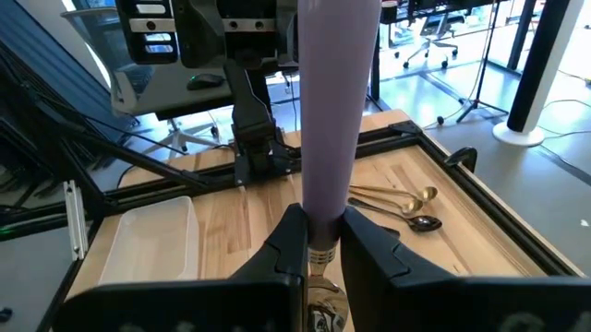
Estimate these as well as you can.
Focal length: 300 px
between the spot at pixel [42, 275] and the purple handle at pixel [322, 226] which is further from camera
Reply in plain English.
The spot at pixel [42, 275] is more distant.
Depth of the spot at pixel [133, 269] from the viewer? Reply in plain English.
It's 0.50 meters away.
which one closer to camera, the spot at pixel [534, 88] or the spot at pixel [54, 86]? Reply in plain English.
The spot at pixel [534, 88], I think.
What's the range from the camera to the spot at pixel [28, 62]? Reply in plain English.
2.18 meters, roughly.
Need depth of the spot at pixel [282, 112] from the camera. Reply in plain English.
Around 2.75 meters.
